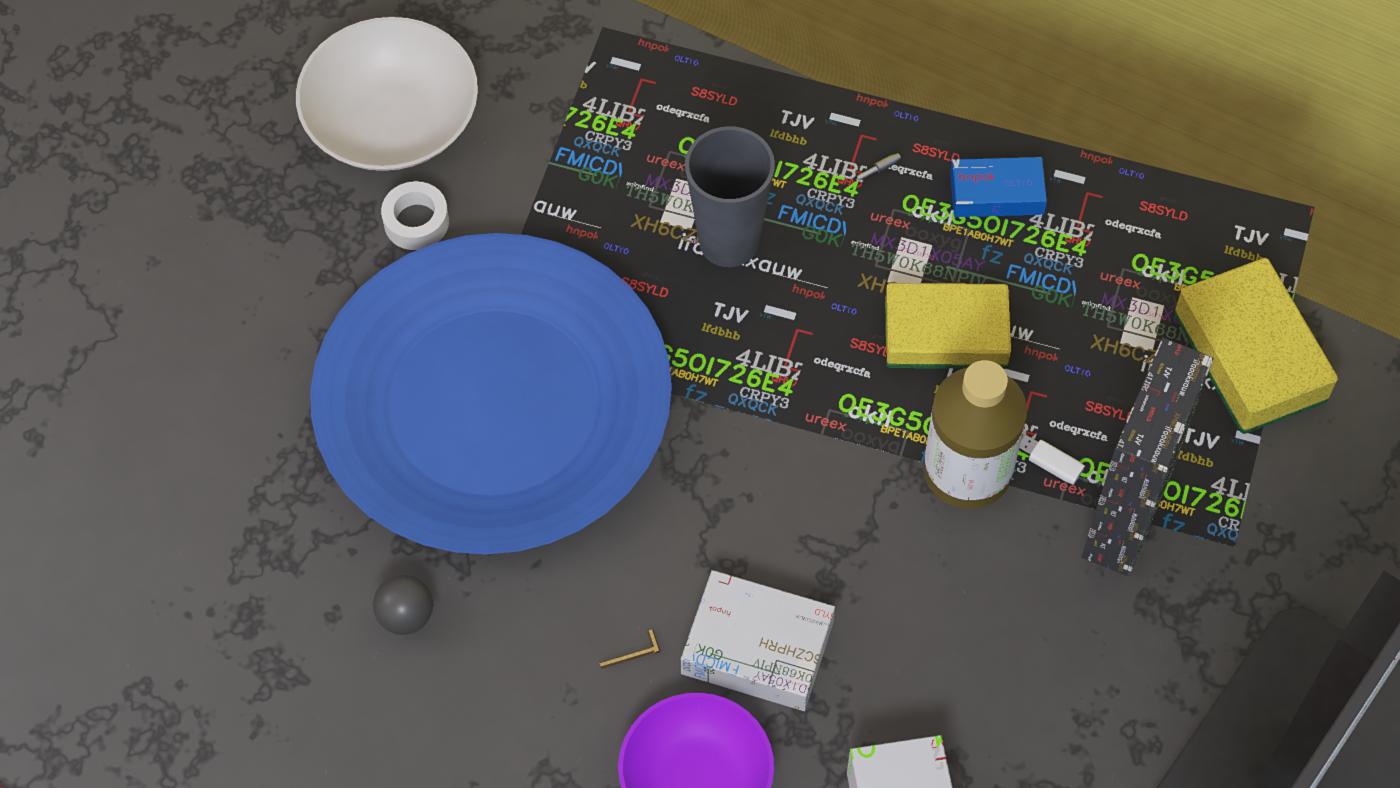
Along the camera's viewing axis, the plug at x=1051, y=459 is 6.3 feet out.
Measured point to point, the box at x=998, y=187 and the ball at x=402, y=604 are 1.9 feet apart.
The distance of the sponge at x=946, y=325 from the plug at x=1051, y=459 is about 0.4 feet.
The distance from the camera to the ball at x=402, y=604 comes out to 6.0 feet.
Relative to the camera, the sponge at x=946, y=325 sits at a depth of 6.4 feet.
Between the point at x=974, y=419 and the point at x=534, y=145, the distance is 1.5 feet.
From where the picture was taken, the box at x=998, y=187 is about 6.6 feet away.
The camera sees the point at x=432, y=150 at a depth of 6.7 feet.
